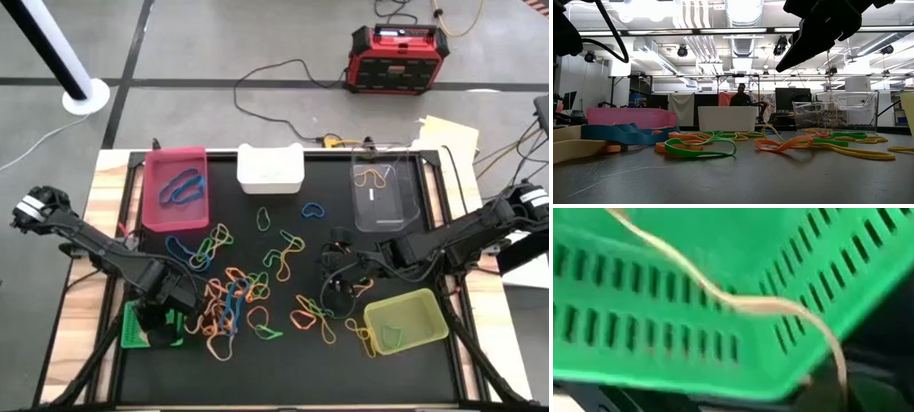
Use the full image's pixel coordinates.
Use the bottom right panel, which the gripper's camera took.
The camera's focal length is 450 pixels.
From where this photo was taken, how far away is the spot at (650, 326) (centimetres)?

Depth: 18.2 centimetres.

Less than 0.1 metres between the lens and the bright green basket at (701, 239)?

no

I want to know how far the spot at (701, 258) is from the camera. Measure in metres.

Its depth is about 0.198 metres.

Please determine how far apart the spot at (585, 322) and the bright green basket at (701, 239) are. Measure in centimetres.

5.6 centimetres

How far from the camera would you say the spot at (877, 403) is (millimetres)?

Around 83 millimetres.

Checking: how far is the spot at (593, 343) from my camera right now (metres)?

0.168 metres or so.

